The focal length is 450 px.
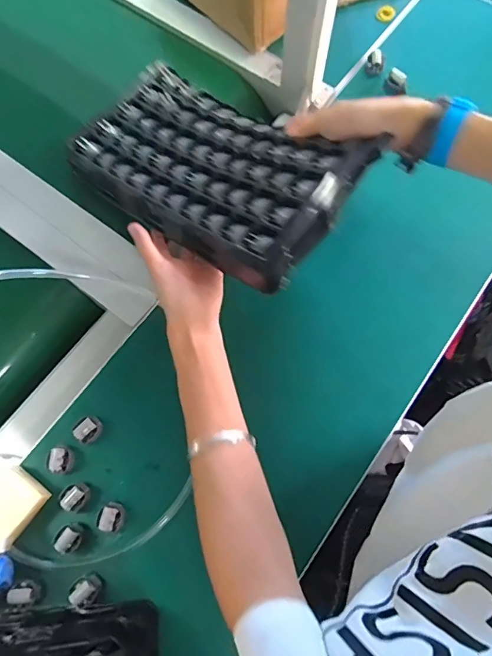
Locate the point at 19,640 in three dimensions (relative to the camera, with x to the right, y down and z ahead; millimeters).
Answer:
(-196, 271, 386)

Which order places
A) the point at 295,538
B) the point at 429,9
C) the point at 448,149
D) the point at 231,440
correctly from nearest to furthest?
the point at 231,440 → the point at 448,149 → the point at 295,538 → the point at 429,9

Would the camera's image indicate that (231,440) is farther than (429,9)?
No

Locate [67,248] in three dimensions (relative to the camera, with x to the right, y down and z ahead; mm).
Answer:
(-218, -97, 545)

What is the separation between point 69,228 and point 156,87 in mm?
227

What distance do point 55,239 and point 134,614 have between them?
1.372 ft

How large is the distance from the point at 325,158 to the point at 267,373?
10.52 inches

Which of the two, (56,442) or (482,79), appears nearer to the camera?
(56,442)

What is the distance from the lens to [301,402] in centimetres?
58.2

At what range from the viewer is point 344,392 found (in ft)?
1.904

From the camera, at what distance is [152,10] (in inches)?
26.09

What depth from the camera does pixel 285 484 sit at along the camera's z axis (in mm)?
557

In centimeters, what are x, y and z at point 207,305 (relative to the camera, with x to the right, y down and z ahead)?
(-3.9, -2.2, 45.1)

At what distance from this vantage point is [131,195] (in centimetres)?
51.9

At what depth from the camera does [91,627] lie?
39.8 centimetres

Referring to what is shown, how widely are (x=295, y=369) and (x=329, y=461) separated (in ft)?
0.408

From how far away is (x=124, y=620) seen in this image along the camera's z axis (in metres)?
0.394

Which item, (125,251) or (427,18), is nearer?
(125,251)

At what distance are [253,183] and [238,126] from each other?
0.383 ft

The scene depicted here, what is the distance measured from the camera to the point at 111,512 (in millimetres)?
438

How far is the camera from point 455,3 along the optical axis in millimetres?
666

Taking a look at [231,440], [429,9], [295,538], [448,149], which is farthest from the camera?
[429,9]

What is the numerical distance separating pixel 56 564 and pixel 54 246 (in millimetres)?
350
